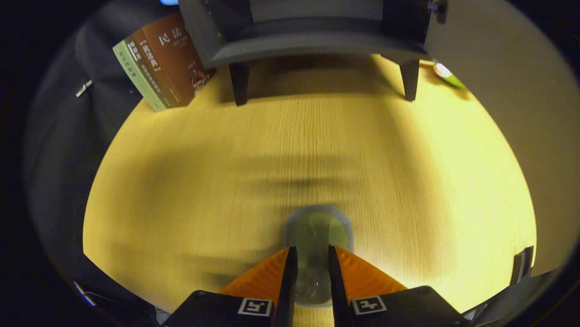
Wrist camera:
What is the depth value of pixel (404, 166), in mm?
About 241 millimeters from the camera.
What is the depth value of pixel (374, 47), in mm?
About 227 millimeters from the camera.
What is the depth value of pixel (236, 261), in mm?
About 207 millimeters from the camera.
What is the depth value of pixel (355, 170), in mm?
About 250 millimeters from the camera.
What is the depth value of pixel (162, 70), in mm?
About 314 millimeters from the camera.
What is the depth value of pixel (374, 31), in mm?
About 273 millimeters from the camera.
